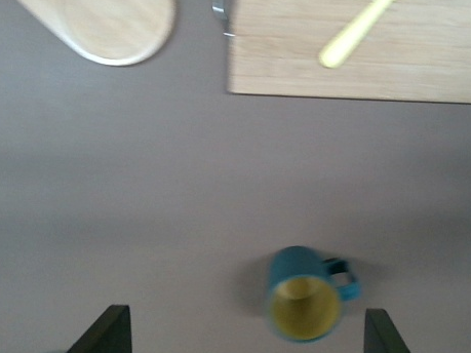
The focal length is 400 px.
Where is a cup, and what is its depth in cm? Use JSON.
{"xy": [305, 301], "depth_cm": 50.0}
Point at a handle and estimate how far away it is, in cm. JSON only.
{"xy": [337, 51], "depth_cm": 45.3}
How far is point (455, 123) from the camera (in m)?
0.49
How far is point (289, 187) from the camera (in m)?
0.51
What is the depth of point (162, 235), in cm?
51.2
